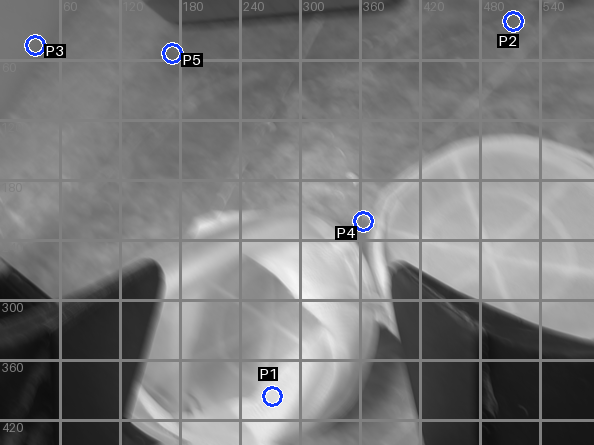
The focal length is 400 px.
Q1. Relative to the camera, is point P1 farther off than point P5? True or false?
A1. false

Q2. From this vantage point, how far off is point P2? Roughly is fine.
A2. The camera's distance to point P2 comes out to 13 inches.

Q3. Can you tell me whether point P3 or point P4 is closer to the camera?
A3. For point P3 versus point P4, closer to the camera is point P4.

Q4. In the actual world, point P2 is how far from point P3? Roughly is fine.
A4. Point P2 and point P3 are 28 inches apart.

